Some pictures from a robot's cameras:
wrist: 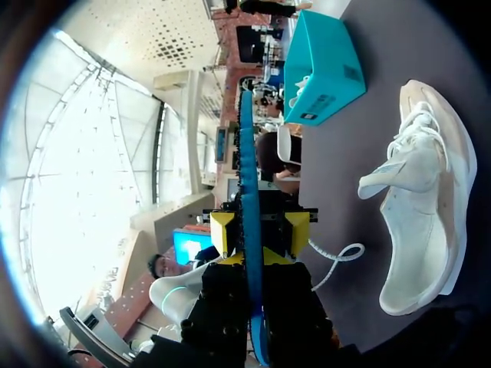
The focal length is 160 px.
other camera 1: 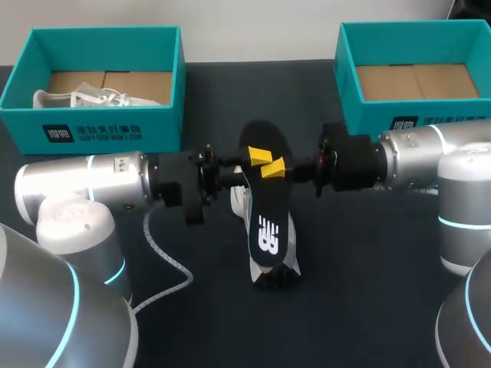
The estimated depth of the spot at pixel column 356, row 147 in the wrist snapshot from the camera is 34.4 centimeters.
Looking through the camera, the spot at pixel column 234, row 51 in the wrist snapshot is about 463.8 centimeters away.
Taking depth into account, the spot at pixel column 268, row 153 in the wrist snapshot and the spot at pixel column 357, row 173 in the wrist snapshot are 149.5 centimeters apart.
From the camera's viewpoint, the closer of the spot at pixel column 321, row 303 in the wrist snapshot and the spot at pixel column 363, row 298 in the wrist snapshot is the spot at pixel column 363, row 298 in the wrist snapshot.
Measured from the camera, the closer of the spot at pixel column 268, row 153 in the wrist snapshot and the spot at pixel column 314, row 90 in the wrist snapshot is the spot at pixel column 314, row 90 in the wrist snapshot.
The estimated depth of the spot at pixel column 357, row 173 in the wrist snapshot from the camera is 34.4 centimeters.
